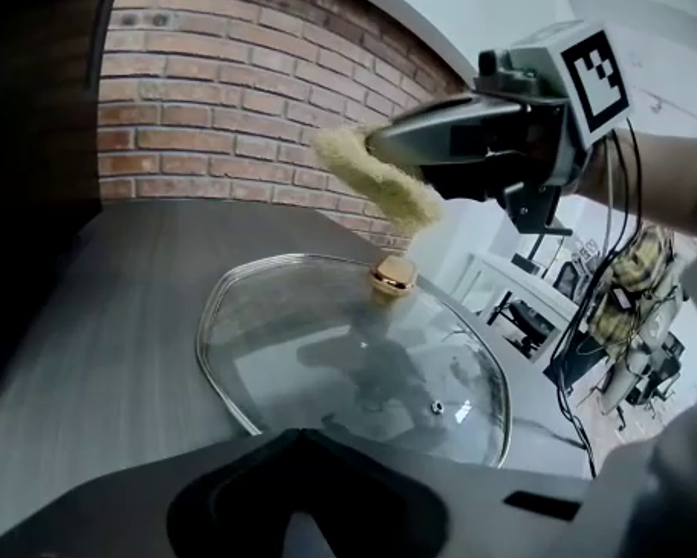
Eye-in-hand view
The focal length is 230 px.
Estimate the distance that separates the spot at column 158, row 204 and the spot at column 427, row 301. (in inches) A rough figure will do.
~23 in
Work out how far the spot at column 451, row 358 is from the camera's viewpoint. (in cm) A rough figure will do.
~23 cm
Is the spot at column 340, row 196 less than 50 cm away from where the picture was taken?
nope
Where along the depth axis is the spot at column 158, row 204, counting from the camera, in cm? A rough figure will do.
~41 cm
